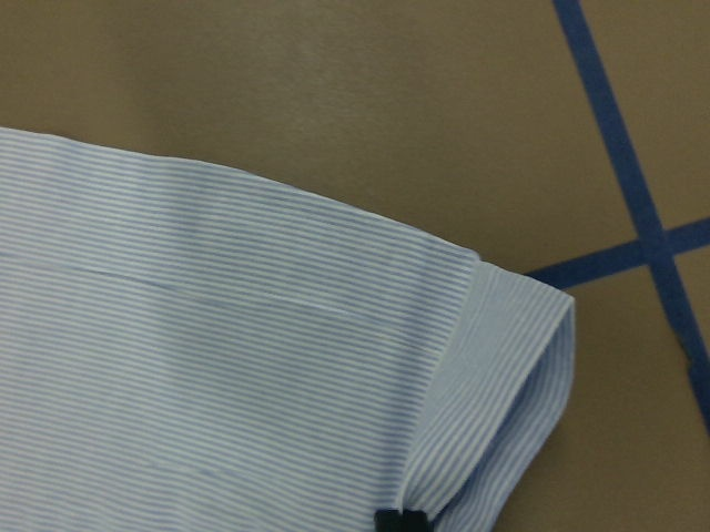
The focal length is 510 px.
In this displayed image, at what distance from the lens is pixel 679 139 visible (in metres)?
0.196

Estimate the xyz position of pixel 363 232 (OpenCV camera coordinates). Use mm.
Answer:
(3, -12, 199)

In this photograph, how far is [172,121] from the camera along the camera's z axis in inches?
8.21

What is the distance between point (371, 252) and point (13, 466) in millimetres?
162

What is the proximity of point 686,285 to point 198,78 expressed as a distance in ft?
0.679

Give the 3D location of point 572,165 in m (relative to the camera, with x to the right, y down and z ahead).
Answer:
(0.084, -0.038, 0.198)

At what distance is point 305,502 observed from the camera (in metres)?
0.187

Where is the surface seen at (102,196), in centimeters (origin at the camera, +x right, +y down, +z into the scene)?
(-10.2, -2.7, 20.6)

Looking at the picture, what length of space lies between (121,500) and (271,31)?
0.193 m

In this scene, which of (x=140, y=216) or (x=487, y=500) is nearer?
(x=487, y=500)

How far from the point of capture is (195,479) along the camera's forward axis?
191 mm

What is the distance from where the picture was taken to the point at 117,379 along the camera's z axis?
198 mm

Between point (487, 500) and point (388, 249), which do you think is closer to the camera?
point (487, 500)

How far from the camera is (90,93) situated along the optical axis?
8.33 inches

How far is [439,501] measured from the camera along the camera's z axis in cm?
16.8

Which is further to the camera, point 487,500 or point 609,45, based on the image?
point 609,45

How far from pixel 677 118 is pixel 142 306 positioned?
0.220 metres

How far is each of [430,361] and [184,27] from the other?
0.168 metres

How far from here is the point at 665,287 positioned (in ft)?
0.630

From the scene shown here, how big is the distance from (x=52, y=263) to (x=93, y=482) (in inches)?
3.42

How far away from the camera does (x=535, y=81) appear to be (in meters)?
0.201
